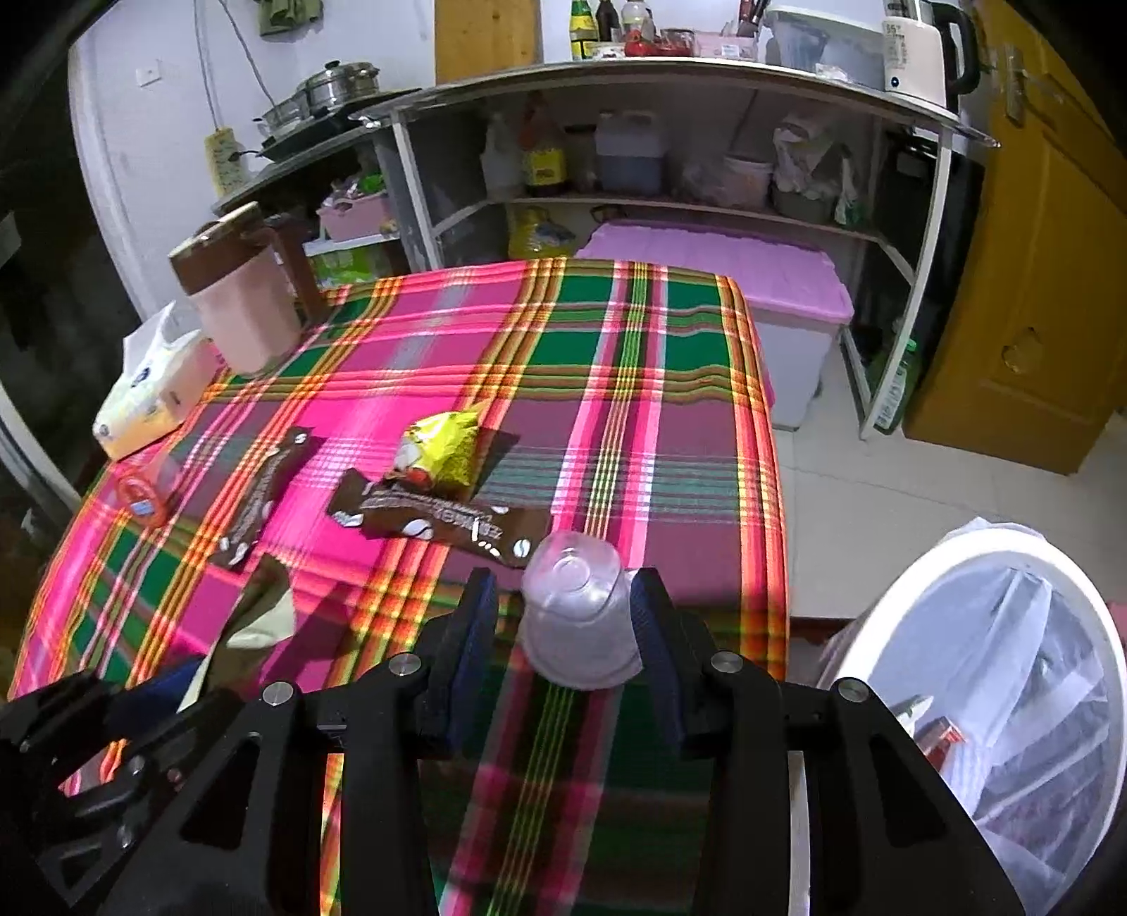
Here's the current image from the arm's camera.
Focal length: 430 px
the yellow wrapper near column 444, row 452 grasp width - 3.2 cm
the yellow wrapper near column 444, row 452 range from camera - 16.3 cm
